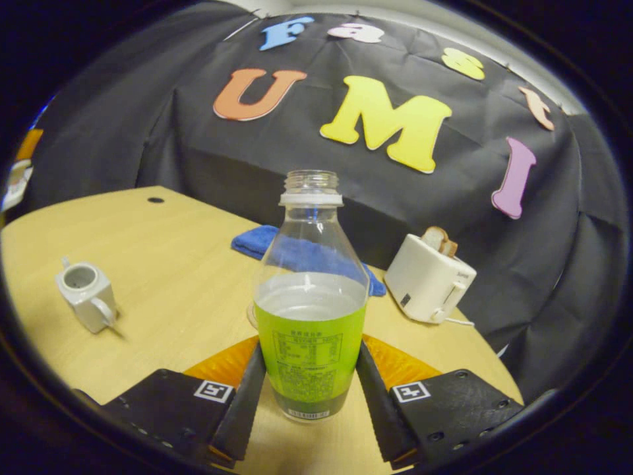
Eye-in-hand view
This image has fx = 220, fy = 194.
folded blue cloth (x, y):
(x=259, y=241)
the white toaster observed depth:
36.0 cm.
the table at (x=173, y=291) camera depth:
23.2 cm.
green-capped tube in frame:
False.
